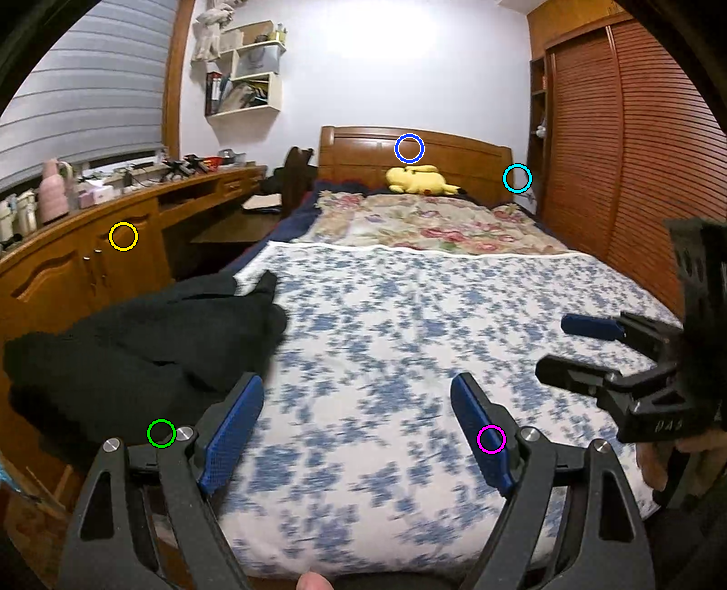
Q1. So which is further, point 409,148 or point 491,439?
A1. Point 409,148, by depth.

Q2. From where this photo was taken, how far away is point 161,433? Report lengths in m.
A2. Estimated at 0.17 m.

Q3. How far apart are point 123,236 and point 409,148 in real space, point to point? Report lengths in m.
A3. Looks like 1.80 m.

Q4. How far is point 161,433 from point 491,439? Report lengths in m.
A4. Close to 0.23 m.

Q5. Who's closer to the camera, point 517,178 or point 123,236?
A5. That would be point 123,236.

